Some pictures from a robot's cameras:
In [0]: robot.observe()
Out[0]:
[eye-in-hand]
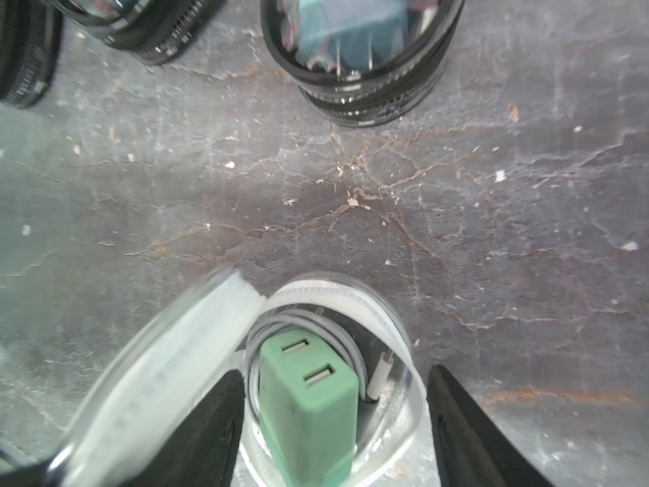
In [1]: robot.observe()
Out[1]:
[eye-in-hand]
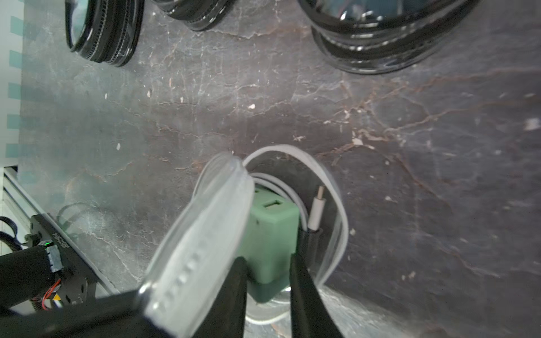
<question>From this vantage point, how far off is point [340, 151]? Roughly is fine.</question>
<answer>11cm</answer>
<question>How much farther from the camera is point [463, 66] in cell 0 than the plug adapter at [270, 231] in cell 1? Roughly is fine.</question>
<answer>3cm</answer>
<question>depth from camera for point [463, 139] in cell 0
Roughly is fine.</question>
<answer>12cm</answer>
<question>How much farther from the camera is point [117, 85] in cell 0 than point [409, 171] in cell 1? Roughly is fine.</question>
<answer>8cm</answer>
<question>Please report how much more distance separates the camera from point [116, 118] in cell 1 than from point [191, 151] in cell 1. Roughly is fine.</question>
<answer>5cm</answer>
